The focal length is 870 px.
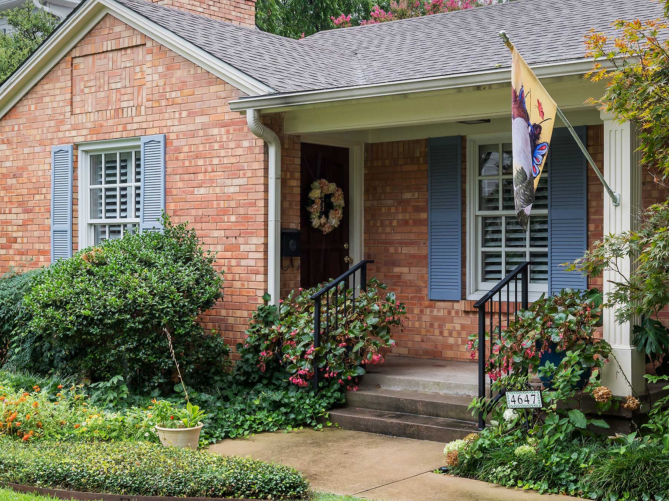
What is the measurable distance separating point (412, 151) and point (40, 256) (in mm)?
4965

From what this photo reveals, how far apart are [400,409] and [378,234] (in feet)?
8.38

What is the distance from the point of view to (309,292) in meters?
8.59

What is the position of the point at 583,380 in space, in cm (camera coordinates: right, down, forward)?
(192, 100, 658)

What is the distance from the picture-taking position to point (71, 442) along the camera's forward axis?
21.3 ft

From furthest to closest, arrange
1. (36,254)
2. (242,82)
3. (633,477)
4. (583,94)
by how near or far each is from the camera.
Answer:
(36,254) → (242,82) → (583,94) → (633,477)

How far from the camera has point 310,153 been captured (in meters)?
9.32

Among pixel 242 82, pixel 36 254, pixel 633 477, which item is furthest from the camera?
pixel 36 254

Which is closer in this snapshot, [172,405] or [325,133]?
[172,405]

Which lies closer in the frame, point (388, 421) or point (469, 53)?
point (388, 421)

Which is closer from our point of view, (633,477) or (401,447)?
(633,477)

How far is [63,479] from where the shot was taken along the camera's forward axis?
5572mm

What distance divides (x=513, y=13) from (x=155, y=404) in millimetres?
6394

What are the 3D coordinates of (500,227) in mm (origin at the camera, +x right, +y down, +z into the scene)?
(1709, -240, 8846)

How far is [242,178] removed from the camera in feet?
29.5

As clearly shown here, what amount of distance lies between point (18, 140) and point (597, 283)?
7.56 metres

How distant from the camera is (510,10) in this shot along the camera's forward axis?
34.8ft

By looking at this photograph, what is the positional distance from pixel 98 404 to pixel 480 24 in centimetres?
615

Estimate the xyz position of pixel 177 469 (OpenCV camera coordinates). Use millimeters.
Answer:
(-977, 1379, 5567)

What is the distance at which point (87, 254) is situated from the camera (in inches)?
355

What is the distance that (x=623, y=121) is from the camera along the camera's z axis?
5.46 metres

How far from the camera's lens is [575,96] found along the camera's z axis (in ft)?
22.5

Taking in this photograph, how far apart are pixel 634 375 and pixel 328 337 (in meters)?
2.78
